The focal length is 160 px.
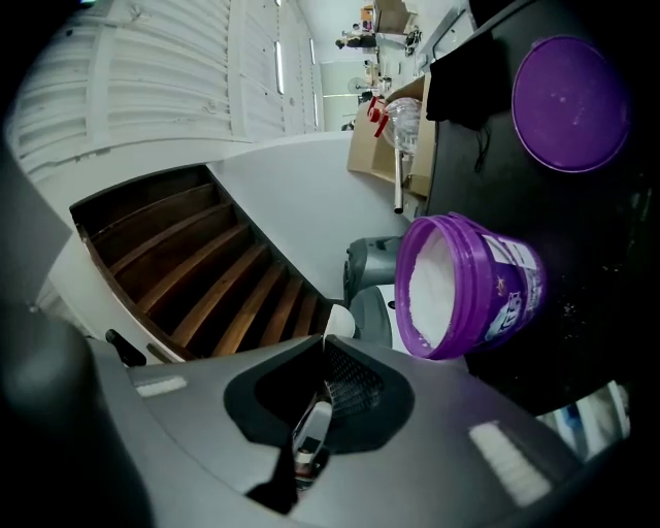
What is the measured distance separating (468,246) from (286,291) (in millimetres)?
1630

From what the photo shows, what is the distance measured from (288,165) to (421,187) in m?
1.132

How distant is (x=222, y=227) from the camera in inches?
50.02

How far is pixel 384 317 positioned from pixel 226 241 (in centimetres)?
128.0

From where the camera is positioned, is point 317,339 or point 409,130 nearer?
point 317,339

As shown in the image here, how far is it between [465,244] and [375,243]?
108.7cm

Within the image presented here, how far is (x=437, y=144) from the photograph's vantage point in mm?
315

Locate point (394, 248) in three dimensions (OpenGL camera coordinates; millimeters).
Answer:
(485, 77, -1066)

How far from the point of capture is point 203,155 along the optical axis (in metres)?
1.034

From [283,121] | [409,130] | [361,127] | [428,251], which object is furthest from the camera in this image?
[283,121]

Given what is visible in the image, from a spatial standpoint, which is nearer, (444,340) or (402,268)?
(444,340)

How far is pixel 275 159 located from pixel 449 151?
1364mm

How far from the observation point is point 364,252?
3.547ft

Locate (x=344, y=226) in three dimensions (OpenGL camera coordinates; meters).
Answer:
(0.171, 0.306, -1.450)

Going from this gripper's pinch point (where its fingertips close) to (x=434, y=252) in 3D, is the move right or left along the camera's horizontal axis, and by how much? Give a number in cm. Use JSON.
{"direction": "right", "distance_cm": 15.8}

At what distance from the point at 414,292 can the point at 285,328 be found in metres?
1.268

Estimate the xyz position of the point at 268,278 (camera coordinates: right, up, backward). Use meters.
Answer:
(-0.559, -0.195, -1.440)

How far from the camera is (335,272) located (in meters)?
1.733

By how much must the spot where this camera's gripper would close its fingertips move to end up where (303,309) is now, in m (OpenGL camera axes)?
(-0.248, -0.511, -1.555)

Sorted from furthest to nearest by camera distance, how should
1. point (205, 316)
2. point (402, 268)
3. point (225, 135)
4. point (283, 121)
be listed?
point (283, 121) > point (225, 135) > point (205, 316) > point (402, 268)

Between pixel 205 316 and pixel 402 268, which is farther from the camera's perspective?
pixel 205 316

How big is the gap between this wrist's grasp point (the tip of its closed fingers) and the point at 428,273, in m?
0.193

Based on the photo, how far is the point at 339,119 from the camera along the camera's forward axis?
13.625 ft

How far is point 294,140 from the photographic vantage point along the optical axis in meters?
1.171

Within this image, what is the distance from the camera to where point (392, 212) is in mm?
1335

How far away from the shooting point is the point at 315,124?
3910mm

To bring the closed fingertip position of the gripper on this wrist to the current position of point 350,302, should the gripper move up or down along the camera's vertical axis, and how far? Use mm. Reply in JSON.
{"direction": "down", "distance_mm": 265}
